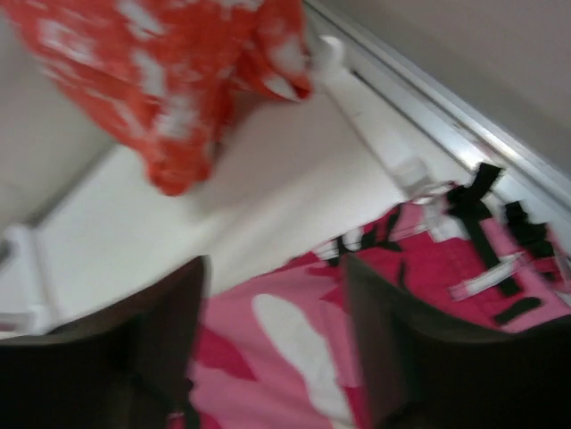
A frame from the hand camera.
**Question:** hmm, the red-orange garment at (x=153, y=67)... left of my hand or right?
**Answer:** left

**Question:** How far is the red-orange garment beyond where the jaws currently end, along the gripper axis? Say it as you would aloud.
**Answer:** one hundred seventy-seven millimetres

